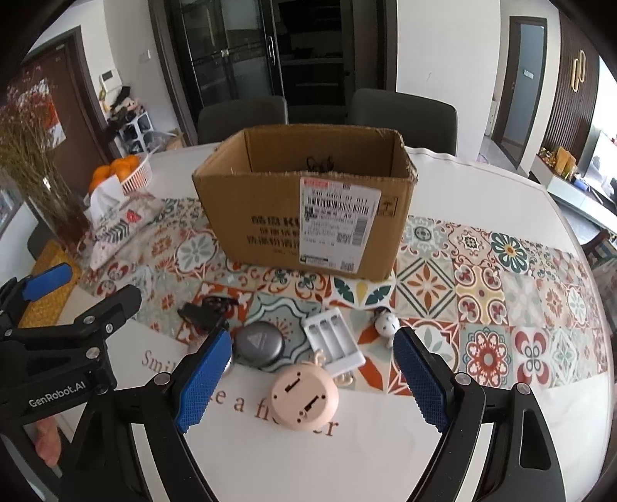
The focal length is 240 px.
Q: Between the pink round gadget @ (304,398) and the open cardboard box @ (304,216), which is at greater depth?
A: the open cardboard box
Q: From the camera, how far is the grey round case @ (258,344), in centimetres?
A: 24.6 centimetres
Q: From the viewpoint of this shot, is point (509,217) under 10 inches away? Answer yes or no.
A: no
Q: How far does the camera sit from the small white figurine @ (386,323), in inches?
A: 9.8 inches
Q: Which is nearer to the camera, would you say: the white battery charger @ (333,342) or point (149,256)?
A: the white battery charger @ (333,342)
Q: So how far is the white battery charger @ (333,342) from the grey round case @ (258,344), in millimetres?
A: 85 millimetres
